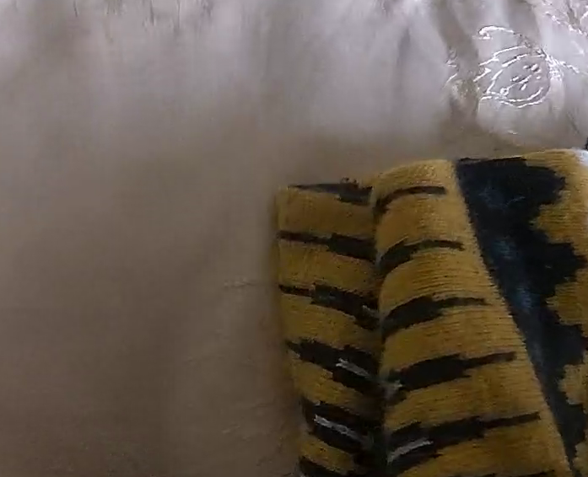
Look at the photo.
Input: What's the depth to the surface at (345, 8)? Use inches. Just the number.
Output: 7.5
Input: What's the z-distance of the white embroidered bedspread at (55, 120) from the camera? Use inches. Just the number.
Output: 5.7
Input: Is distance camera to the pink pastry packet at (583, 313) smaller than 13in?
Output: Pink pastry packet not found.
